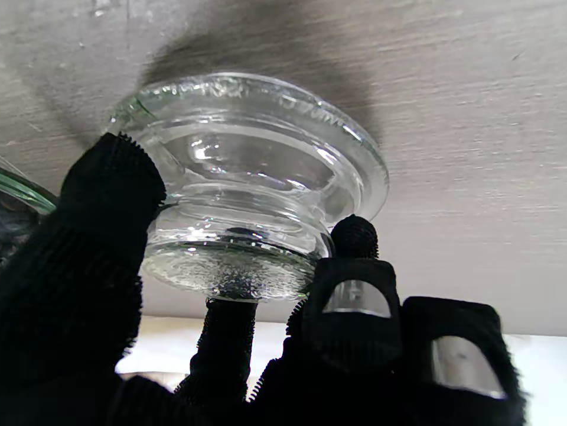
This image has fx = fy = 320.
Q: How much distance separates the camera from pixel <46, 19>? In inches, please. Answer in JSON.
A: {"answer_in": 3.1}
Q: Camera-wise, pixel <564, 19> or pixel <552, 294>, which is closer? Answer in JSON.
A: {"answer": "pixel <564, 19>"}
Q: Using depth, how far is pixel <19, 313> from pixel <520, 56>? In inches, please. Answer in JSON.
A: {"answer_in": 4.5}
